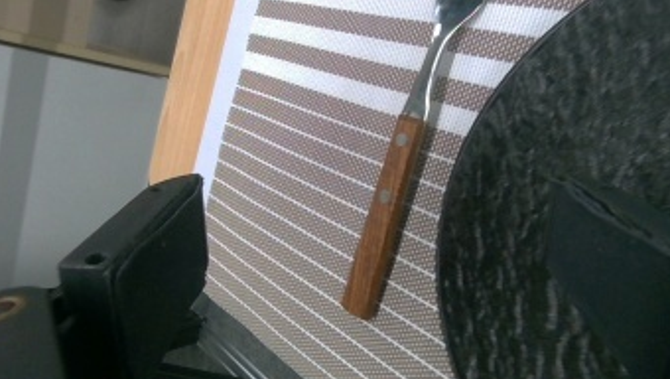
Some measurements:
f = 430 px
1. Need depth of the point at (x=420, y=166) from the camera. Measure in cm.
about 19.6 centimeters
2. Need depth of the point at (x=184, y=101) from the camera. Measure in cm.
about 35.2 centimeters
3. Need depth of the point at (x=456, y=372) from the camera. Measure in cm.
about 16.0 centimeters
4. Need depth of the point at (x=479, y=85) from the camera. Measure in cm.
about 18.0 centimeters
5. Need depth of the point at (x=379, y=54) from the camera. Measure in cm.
about 21.1 centimeters
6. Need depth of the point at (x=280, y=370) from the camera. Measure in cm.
about 25.6 centimeters
